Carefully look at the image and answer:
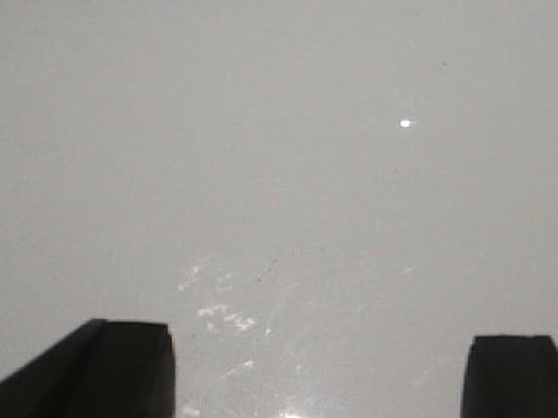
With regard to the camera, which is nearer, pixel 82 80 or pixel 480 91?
pixel 480 91

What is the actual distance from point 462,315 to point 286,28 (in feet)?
1.213

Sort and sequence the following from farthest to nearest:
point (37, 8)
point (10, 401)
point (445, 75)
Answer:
point (37, 8) > point (445, 75) > point (10, 401)

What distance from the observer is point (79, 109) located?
0.608m

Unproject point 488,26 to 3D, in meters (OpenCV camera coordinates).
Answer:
(0.190, -0.165, 0.639)

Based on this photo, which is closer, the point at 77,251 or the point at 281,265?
the point at 281,265

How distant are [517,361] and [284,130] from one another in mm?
465

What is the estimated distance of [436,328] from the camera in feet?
1.316

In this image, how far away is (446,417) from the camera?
14.18 inches

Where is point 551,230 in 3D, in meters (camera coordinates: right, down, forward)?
(0.173, 0.014, 0.445)

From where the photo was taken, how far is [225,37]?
2.211ft

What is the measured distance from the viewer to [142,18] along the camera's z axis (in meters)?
0.716

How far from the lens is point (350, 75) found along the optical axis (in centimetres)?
60.6

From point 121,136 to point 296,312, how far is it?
234 millimetres

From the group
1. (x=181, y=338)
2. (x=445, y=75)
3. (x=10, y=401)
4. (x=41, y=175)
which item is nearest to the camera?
(x=10, y=401)

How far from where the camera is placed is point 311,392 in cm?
38.0

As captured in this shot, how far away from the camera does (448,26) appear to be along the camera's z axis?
2.119 ft

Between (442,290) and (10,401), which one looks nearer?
(10,401)

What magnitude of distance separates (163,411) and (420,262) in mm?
347

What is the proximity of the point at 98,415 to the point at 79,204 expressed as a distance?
0.443m

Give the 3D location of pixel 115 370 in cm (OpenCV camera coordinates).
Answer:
(-2.2, 2.2, 10.0)

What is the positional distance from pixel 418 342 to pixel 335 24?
0.373 m

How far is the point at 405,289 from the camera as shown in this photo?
425 millimetres
